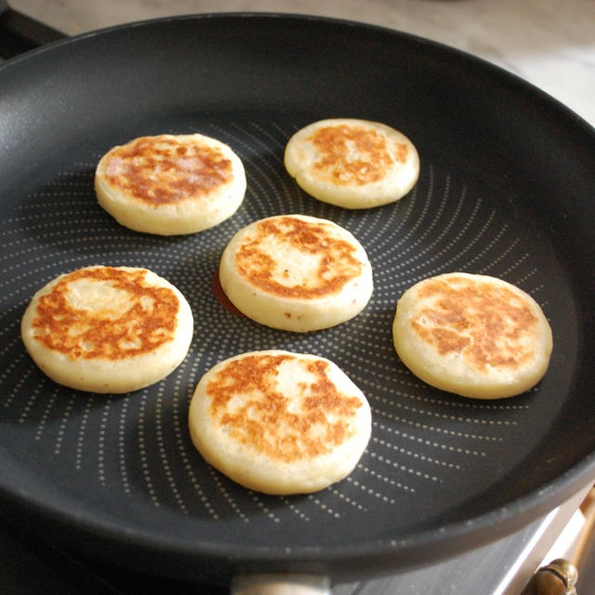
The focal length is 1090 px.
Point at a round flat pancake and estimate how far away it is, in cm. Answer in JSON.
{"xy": [280, 421], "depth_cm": 38.7}
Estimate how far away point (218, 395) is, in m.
0.395
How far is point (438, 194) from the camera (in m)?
0.494
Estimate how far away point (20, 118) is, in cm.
48.9
